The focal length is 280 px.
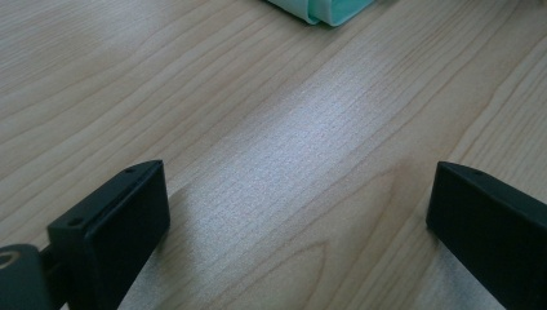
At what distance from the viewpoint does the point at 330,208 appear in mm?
103

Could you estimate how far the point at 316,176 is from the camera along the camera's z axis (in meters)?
0.109

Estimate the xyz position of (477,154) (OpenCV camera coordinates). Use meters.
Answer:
(0.084, 0.000, 0.114)

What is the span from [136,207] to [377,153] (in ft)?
0.294

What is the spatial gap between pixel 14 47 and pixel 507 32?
0.251m

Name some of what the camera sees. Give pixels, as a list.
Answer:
- folded mint-green cloth (327, 10)

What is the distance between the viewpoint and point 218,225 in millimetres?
99

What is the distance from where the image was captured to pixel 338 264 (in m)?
0.094

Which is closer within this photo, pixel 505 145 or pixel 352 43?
pixel 505 145

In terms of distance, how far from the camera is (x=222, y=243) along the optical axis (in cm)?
9.6

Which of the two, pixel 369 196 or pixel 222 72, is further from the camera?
pixel 222 72

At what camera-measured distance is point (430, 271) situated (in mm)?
94

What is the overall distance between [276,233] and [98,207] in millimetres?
57

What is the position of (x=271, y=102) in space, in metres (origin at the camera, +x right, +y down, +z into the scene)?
(-0.001, -0.023, 0.124)

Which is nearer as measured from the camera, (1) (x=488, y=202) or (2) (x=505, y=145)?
(1) (x=488, y=202)

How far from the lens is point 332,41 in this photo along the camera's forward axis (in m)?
0.141

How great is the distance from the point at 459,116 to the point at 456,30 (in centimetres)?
5.6

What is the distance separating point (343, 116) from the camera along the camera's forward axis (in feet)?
0.399
